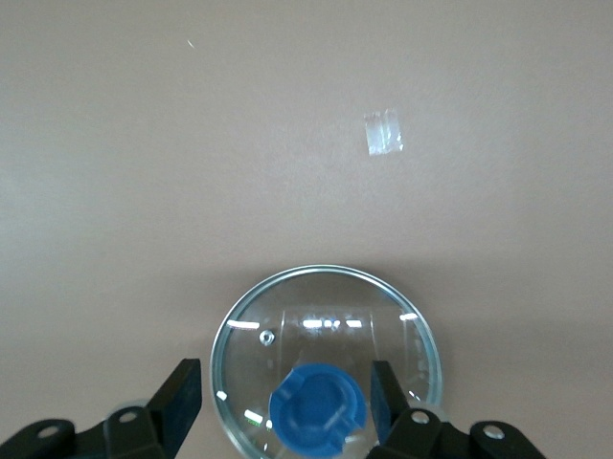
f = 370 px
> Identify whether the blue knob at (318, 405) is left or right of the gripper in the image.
right
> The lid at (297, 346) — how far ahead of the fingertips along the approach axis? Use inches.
4.4 in
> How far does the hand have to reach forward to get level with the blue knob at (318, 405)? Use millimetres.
63 mm
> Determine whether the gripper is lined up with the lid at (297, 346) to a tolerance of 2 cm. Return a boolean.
false
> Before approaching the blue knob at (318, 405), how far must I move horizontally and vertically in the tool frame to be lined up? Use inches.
0.6 in to the right; 2.0 in down
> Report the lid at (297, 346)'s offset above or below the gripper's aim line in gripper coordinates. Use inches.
1.3 in down
